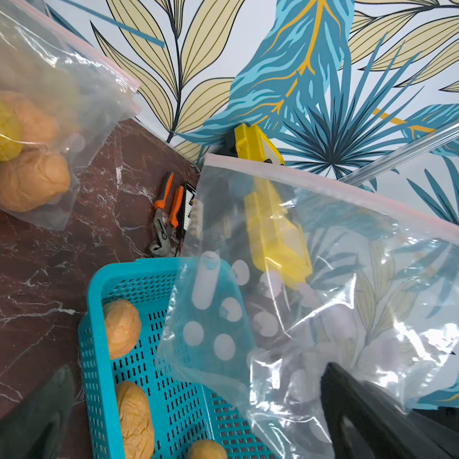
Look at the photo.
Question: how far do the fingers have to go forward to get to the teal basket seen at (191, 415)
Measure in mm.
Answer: 171 mm.

